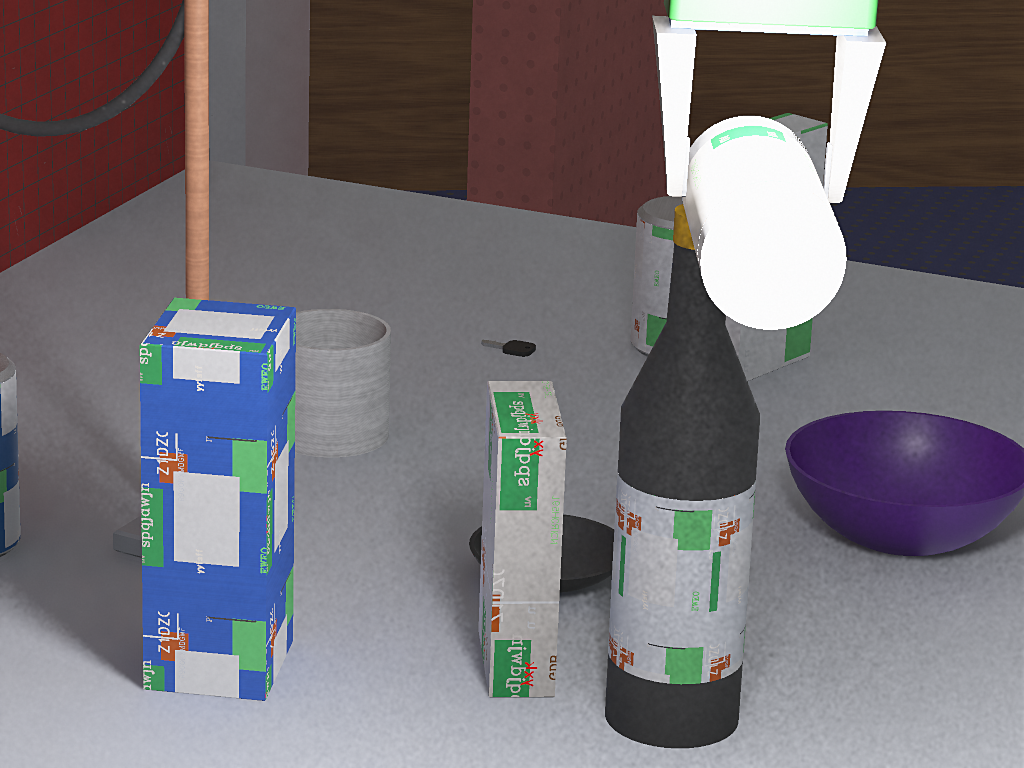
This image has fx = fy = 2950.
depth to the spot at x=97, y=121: 1.8 meters
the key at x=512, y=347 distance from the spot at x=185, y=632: 0.6 meters
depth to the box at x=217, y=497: 1.6 meters
